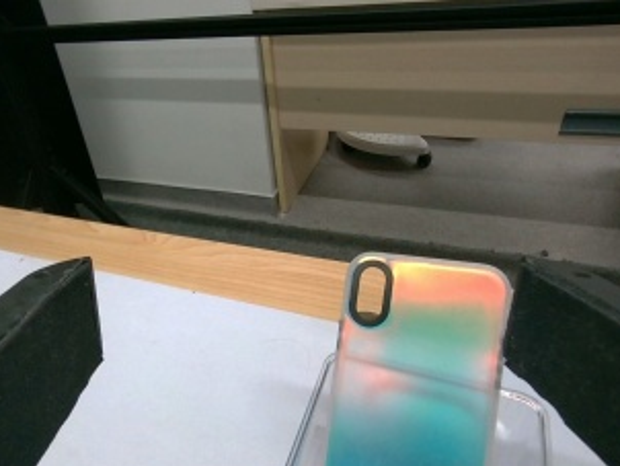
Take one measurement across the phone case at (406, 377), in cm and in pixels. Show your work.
Actual span ~ 7.1 cm
Edges: (334, 369), (495, 389)
Span in pixels = sqrt((495 - 334)**2 + (389 - 369)**2) = 162 px
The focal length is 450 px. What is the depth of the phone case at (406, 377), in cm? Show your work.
Depth = focal length * actual span / span in pixels = 450 * 7.1 / 162 = 19.7 cm
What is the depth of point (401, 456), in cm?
19.8
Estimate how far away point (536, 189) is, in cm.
158.4
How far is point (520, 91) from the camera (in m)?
1.100
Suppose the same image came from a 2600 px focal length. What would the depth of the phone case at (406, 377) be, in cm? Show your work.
Depth = focal length * actual span / span in pixels = 2600 * 7.1 / 162 = 114.0 cm
